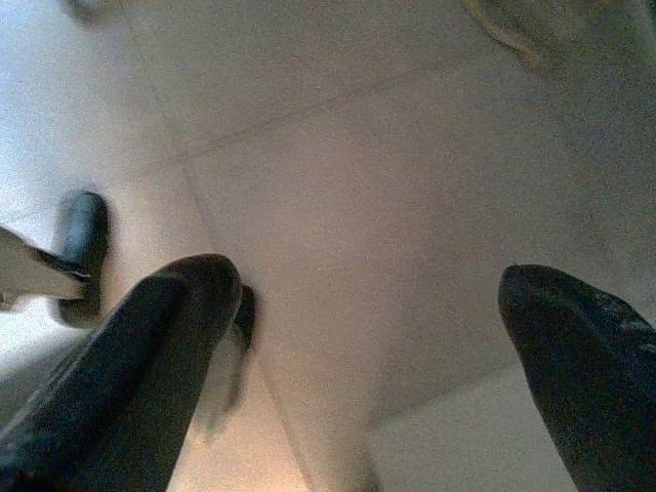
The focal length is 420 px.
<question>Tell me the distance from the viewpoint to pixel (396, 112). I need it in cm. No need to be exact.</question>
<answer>63</answer>
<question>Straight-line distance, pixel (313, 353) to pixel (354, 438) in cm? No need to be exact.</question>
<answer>15</answer>
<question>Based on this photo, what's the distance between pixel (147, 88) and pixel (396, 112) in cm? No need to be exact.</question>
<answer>37</answer>
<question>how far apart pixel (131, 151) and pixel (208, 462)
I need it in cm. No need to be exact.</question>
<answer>48</answer>
